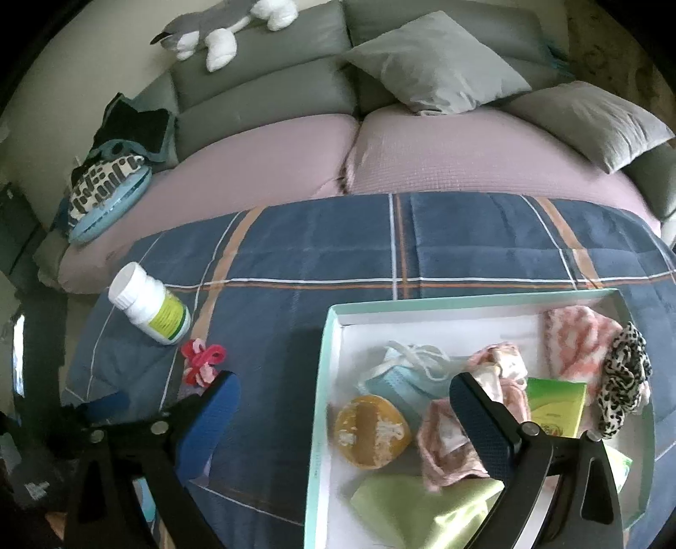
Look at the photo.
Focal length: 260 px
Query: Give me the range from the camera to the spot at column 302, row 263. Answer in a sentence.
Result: The depth of the spot at column 302, row 263 is 0.275 meters.
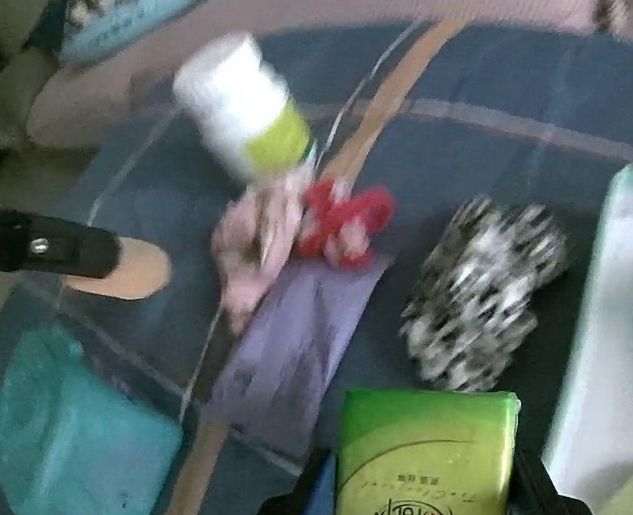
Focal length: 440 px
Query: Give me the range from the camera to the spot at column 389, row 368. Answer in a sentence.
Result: The depth of the spot at column 389, row 368 is 0.184 meters.
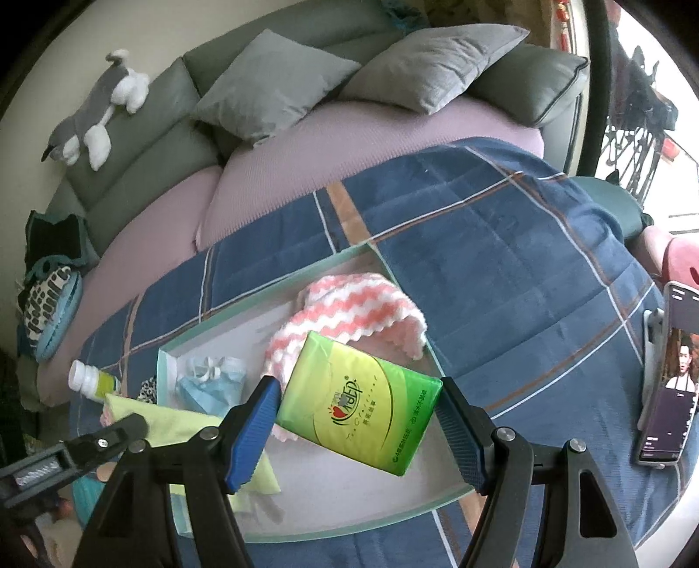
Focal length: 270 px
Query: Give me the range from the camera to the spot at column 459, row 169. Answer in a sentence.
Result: The depth of the spot at column 459, row 169 is 0.303 meters.
